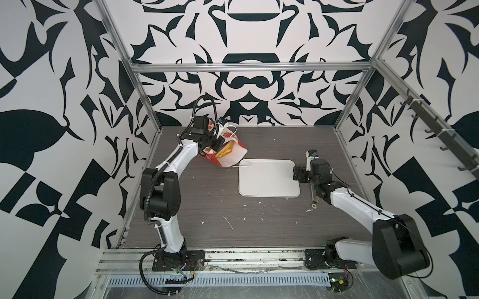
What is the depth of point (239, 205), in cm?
89.9
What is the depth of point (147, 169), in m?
0.511
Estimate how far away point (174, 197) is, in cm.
51.9
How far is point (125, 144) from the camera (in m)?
0.946
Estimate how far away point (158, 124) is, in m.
1.234
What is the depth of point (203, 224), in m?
0.846
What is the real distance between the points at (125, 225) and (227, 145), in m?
0.618
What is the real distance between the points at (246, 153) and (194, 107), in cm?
43.7
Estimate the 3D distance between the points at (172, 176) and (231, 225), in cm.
46.3
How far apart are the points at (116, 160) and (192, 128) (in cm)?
42.4
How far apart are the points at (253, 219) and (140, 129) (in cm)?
77.5
